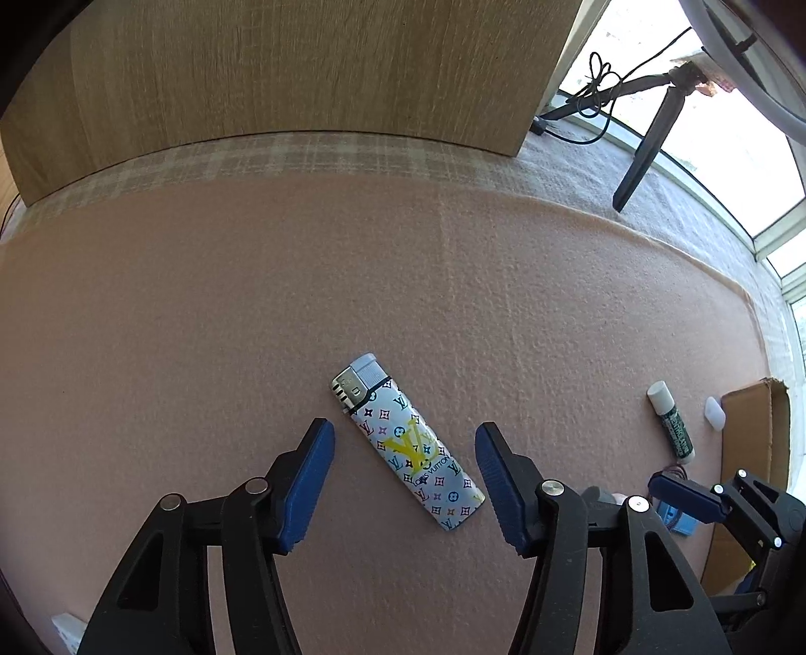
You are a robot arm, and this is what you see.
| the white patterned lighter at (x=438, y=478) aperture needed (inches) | 0.9 |
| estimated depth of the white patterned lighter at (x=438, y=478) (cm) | 12.1 |
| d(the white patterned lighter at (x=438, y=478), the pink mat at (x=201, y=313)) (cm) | 13.9 |
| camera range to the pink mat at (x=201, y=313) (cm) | 13.4 |
